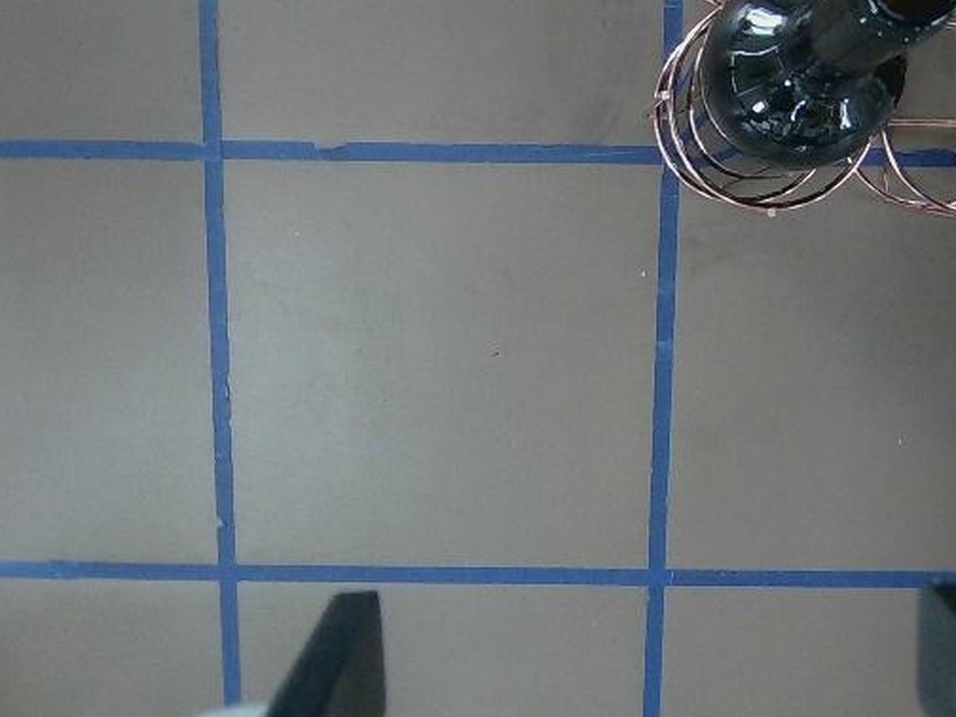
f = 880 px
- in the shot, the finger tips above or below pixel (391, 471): Below
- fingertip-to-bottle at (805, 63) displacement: Right by 6 cm, then up by 12 cm, then forward by 13 cm
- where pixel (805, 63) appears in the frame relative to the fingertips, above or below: Above
